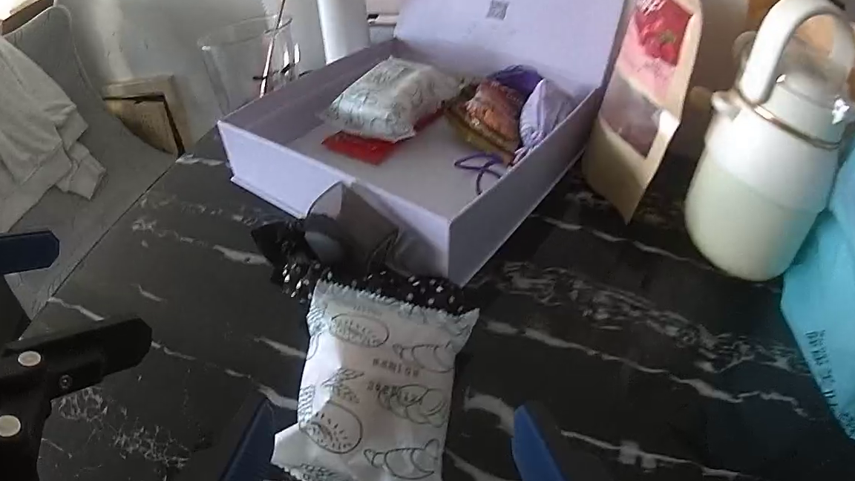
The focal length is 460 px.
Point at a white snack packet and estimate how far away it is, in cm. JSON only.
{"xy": [367, 434], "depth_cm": 18.3}
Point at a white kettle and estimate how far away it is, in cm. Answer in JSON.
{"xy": [764, 176], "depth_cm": 19.4}
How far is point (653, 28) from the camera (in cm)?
21.8
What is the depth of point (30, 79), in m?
0.645
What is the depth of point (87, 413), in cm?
22.8
